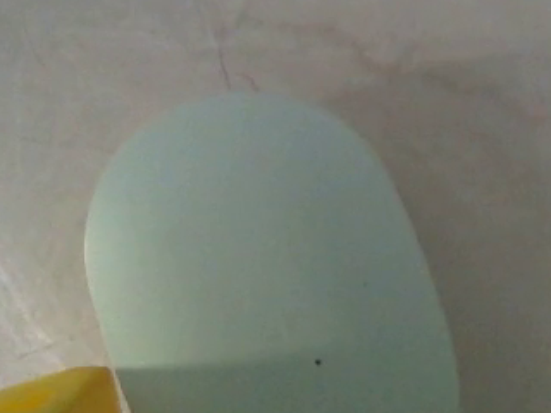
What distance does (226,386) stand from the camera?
84mm

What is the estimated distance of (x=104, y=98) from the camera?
0.109 m

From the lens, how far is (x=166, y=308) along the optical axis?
0.279ft

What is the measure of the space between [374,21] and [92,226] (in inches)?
1.96

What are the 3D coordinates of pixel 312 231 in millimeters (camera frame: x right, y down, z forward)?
(4, 3, 80)

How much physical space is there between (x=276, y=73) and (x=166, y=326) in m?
0.042

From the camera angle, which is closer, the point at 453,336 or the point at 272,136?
the point at 272,136

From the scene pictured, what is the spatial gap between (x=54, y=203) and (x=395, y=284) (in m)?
0.061

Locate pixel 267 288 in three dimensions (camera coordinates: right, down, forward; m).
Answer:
(-0.001, 0.010, 0.082)

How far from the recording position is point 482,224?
10.0 cm

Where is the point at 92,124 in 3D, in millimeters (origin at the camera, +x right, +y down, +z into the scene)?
(-29, -13, 110)

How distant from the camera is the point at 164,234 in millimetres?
84

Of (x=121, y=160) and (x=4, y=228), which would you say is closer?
(x=121, y=160)

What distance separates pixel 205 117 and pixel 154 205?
0.041 feet

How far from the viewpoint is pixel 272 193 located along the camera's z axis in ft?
0.264

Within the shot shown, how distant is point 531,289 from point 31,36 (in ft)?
0.288

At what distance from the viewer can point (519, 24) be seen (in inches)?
3.75

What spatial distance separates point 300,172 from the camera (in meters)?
0.080

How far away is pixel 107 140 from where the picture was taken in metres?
0.110
